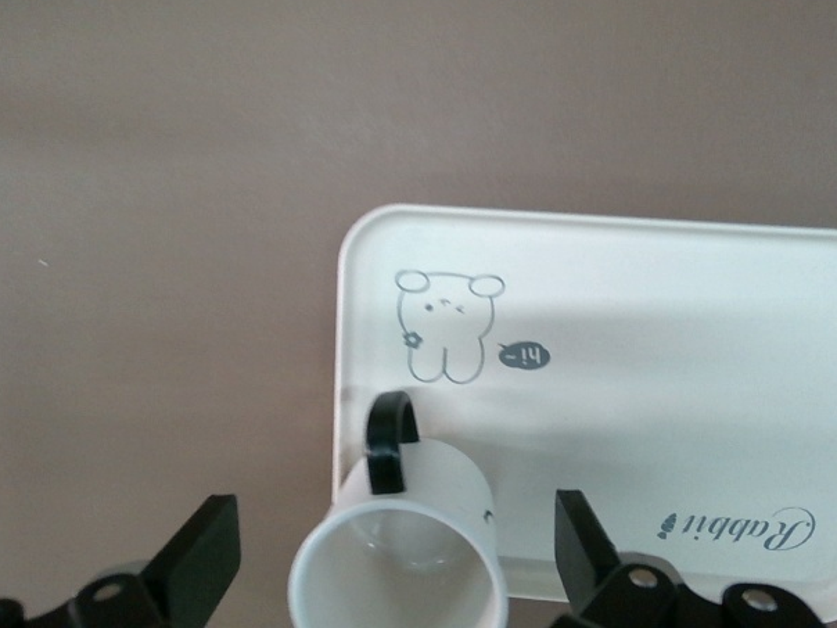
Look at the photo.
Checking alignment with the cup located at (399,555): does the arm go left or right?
left
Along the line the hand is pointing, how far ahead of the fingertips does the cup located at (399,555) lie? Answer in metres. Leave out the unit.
0.144
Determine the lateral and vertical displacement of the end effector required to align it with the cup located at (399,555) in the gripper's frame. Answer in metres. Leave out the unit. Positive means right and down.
[-0.010, 0.101]
